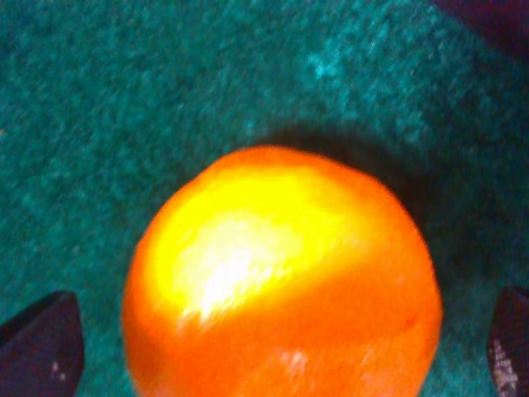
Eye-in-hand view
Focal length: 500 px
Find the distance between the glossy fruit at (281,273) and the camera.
0.101 metres.
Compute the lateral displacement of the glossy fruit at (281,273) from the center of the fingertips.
For the glossy fruit at (281,273): 0.001 metres to the left.
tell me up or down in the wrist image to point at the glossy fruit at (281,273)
Move up in the image.
